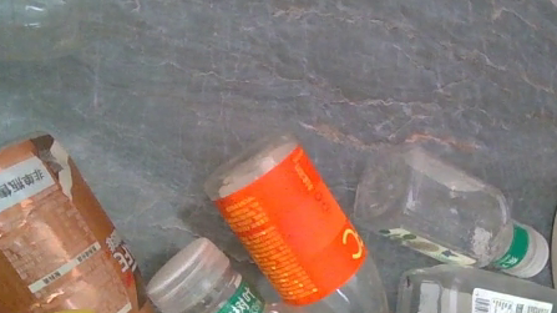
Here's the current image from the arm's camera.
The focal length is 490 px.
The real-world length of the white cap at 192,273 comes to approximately 3.9 cm.
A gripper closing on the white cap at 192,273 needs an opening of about 2.6 cm.
